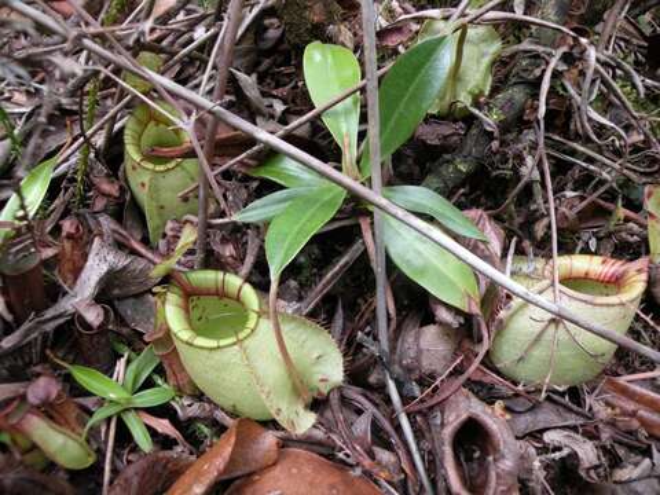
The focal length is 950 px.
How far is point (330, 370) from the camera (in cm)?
58.1
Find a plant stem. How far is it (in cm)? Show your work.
Location: (283, 344)
Edge pixels: (271, 281), (305, 403)
Size in the image = √((305 - 271)² + (403 - 281)²) = 127 px
Actual size ≈ 7.2 cm
Depth = focal length × actual size / size in the image = 950 × 7.2 / 127 = 53.9 cm
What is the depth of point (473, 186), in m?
0.681
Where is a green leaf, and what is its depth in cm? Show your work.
Location: (410, 94)
Edge pixels: (365, 175), (440, 37)
Size in the image = √((440 - 365)² + (175 - 37)²) = 157 px
Actual size ≈ 9.7 cm
Depth = focal length × actual size / size in the image = 950 × 9.7 / 157 = 58.7 cm
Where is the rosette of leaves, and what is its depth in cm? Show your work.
Location: (395, 131)
Edge pixels: (345, 48), (428, 290)
Size in the image = √((428 - 345)² + (290 - 48)²) = 256 px
Actual size ≈ 15.7 cm
Depth = focal length × actual size / size in the image = 950 × 15.7 / 256 = 58.3 cm
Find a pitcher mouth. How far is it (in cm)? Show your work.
Location: (600, 274)
Edge pixels: (543, 272), (646, 281)
Size in the image = √((646 - 543)² + (281 - 272)²) = 103 px
Actual size ≈ 6.6 cm
Depth = focal length × actual size / size in the image = 950 × 6.6 / 103 = 60.9 cm
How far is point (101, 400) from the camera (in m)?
0.574
